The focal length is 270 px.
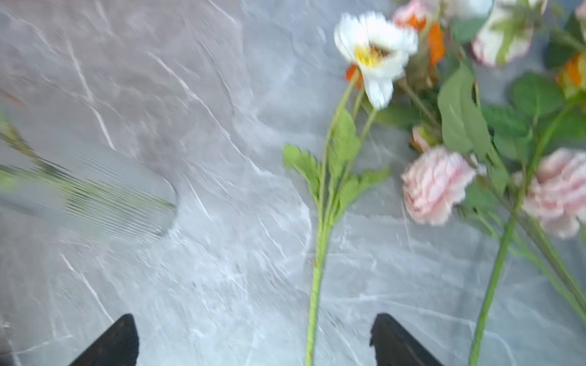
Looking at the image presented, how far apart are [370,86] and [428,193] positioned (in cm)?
10.1

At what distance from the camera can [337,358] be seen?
0.852 ft

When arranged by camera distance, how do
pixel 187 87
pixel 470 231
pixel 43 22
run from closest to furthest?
pixel 470 231 < pixel 187 87 < pixel 43 22

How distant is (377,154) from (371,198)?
0.049 metres

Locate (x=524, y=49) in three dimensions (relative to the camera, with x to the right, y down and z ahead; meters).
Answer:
(0.249, -0.138, 0.331)

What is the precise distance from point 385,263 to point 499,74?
0.242 meters

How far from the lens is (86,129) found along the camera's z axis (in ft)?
1.147

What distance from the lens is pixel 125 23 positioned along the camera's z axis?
408 millimetres

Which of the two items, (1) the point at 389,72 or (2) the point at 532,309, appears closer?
(1) the point at 389,72

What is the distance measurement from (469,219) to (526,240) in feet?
0.155

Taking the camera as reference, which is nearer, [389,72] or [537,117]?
[389,72]

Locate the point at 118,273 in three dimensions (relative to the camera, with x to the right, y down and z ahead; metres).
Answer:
(-0.202, 0.098, 0.288)

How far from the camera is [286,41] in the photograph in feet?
1.227

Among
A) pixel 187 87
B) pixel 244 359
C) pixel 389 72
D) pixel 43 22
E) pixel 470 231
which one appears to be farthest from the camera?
pixel 43 22

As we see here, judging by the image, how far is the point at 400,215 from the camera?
0.971ft

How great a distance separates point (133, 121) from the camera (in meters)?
0.349

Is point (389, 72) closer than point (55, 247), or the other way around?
point (389, 72)

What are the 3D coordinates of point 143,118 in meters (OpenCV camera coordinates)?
(-0.210, -0.085, 0.349)

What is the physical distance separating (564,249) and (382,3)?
32.7 centimetres

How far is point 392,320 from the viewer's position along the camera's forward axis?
0.092m

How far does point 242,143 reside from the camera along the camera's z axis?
330 mm

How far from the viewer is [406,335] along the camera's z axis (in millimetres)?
85

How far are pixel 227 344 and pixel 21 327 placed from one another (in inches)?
9.72
